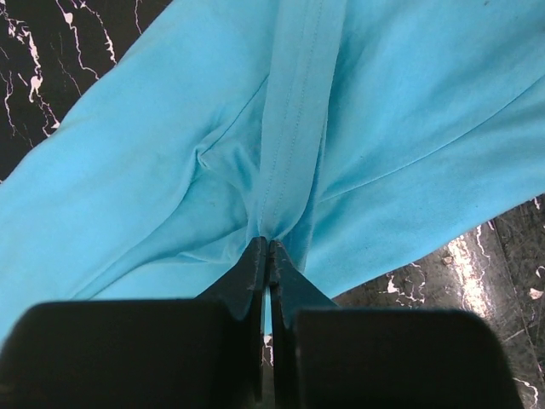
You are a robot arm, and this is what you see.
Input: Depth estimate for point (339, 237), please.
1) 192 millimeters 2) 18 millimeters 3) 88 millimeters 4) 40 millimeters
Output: 1
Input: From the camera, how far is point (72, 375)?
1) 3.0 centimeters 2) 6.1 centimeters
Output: 1
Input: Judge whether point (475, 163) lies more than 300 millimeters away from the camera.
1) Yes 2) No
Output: 2
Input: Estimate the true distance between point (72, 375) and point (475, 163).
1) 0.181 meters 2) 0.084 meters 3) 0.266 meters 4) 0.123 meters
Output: 1
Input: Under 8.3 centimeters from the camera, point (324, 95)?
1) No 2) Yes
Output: 1
